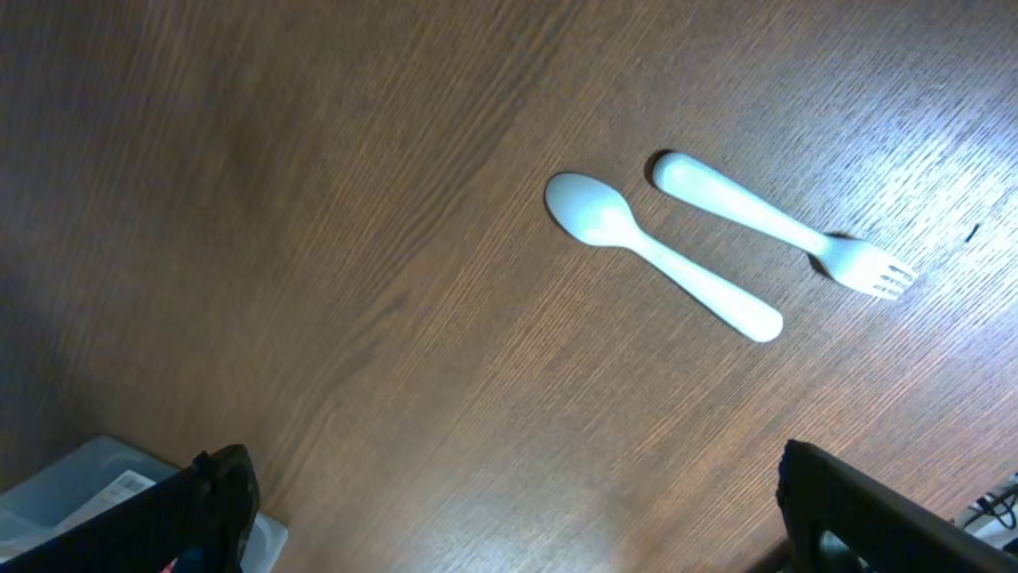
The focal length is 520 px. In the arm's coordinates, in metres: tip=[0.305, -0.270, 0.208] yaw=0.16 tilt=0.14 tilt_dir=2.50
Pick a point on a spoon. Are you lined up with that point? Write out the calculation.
Spoon: pixel (589, 207)
Where the gripper would land: (543, 225)
Error right in the image ≈ 0.025 m
Error up in the image ≈ 0.013 m
Image right, in the arm's axes = (cos(yaw), sin(yaw)) = (cos(0.16), sin(0.16)) = (0.987, 0.159)
Image up, in the arm's axes = (-sin(yaw), cos(yaw)) = (-0.159, 0.987)
Move = error right × image right + error up × image up = 0.025 × (0.987, 0.159) + 0.013 × (-0.159, 0.987) = (0.023, 0.017) m
New position = tip + move = (0.305, -0.270) + (0.023, 0.017) = (0.328, -0.253) m
Length of the move = √(0.023² + 0.017²) = 0.029 m
Lined up (within 0.02 m)? 0.029 ≥ 0.02, so no
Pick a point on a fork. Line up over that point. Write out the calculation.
Fork: pixel (861, 265)
Where the gripper would land: (543, 225)
Error right in the image ≈ 0.173 m
Error up in the image ≈ -0.014 m
Image right, in the arm's axes = (cos(yaw), sin(yaw)) = (cos(0.16), sin(0.16)) = (0.987, 0.159)
Image up, in the arm's axes = (-sin(yaw), cos(yaw)) = (-0.159, 0.987)
Move = error right × image right + error up × image up = 0.173 × (0.987, 0.159) + (-0.014) × (-0.159, 0.987) = (0.173, 0.014) m
New position = tip + move = (0.305, -0.270) + (0.173, 0.014) = (0.478, -0.256) m
Length of the move = √(0.173² + 0.014²) = 0.174 m
Lined up before moving (within 0.02 m)? 0.174 ≥ 0.02, so no
